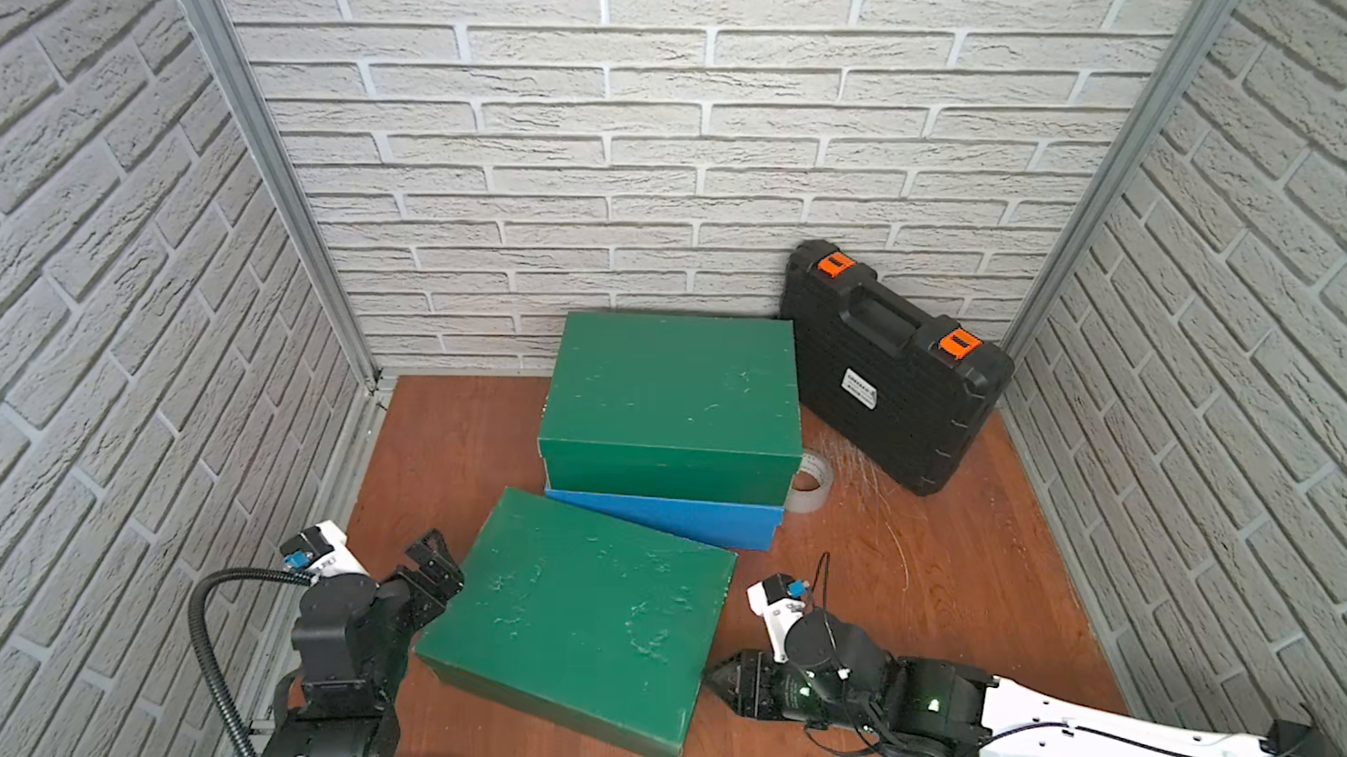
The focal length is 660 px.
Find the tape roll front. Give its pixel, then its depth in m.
(809, 500), 1.047 m
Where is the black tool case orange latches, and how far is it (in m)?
(877, 369), 0.992 m
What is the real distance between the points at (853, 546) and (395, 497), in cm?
72.8
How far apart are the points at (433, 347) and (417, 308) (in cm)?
9.4
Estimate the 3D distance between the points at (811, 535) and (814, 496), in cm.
6.1
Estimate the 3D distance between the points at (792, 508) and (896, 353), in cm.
28.7
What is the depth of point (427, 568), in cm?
64.2
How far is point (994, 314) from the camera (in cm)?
116.7
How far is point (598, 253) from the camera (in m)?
1.076
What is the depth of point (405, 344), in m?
1.230
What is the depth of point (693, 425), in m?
0.852
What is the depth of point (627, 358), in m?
0.926
